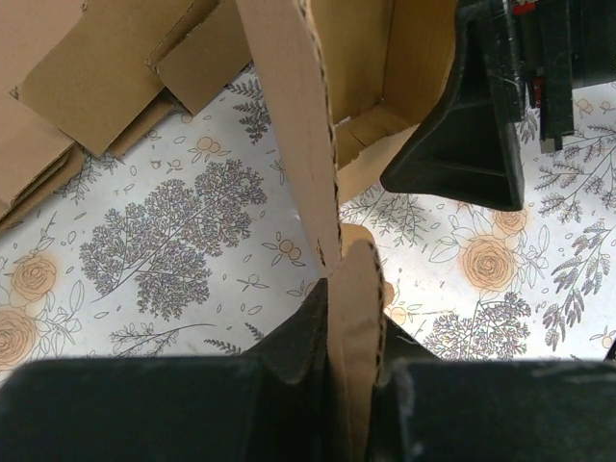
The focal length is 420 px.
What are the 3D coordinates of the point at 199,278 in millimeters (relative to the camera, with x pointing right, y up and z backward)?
(-72, -32, -287)

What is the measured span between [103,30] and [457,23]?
199mm

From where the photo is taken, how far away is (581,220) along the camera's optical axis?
11.66 inches

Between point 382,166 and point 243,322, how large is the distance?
0.466 feet

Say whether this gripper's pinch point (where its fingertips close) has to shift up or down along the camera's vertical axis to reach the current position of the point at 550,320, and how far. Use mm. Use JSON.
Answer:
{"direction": "down", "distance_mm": 45}

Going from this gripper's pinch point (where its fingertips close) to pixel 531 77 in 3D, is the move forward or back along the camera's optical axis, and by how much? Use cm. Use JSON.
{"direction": "forward", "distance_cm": 2.6}

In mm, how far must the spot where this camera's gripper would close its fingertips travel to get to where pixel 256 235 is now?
154

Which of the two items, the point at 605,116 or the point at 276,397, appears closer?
the point at 276,397

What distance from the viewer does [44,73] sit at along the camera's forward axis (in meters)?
0.235

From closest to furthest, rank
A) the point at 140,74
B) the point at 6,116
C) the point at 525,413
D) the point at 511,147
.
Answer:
the point at 525,413 → the point at 511,147 → the point at 140,74 → the point at 6,116

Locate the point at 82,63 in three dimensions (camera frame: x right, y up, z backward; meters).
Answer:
(-0.125, 0.094, -0.244)

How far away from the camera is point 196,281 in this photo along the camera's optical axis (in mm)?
287

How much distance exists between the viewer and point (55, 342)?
27.9 cm

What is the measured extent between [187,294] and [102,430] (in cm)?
26.4

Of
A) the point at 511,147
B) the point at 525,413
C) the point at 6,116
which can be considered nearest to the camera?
the point at 525,413

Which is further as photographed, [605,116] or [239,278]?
[605,116]

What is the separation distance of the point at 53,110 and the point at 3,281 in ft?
0.398

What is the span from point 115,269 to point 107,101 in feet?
0.352

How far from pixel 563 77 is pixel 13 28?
35.7 centimetres

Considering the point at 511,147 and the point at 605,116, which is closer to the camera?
the point at 511,147

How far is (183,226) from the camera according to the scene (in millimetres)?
295

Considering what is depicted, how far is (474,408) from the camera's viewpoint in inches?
1.15

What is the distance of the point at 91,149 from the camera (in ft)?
0.904

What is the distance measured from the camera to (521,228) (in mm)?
295

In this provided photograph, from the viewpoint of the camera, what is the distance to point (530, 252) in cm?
29.1

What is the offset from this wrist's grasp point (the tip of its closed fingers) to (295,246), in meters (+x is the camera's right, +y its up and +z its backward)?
(-0.022, 0.009, -0.144)

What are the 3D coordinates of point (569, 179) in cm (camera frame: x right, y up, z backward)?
(20.5, 4.0, -30.4)
